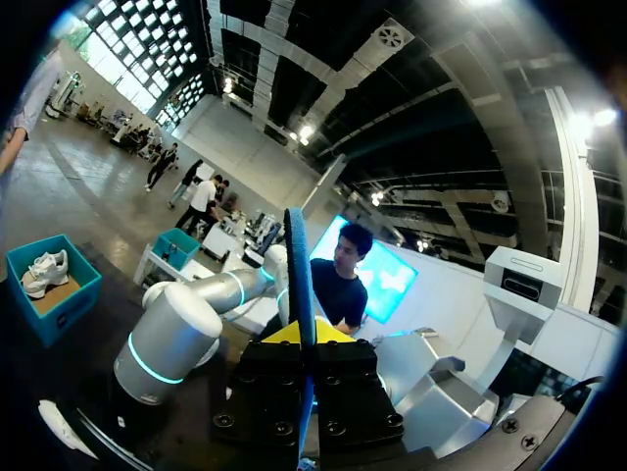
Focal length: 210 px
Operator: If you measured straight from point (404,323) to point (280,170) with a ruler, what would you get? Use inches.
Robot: ~264.3 in
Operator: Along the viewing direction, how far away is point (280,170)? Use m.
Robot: ~7.534 m
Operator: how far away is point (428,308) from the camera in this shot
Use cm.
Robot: ~252.2 cm
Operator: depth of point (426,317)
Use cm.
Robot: ~244.2 cm
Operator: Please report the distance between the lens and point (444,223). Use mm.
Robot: ~5640 mm
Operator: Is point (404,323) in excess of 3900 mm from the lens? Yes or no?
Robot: no
